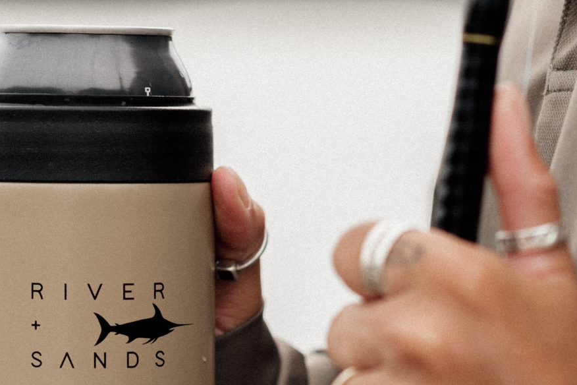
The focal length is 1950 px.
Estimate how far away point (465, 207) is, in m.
0.516
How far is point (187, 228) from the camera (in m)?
0.603
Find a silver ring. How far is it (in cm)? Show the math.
Position in the image: (379, 251)
Edges: (364, 287), (393, 219)
Span in pixels = √((393 - 364)² + (287 - 219)²) = 74 px
True span ≈ 1.9 cm
Depth = focal length · true span / span in pixels = 1950 · 1.9 / 74 = 50.1 cm
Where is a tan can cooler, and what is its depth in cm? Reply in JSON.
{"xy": [85, 275], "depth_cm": 58.8}
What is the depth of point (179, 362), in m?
0.603
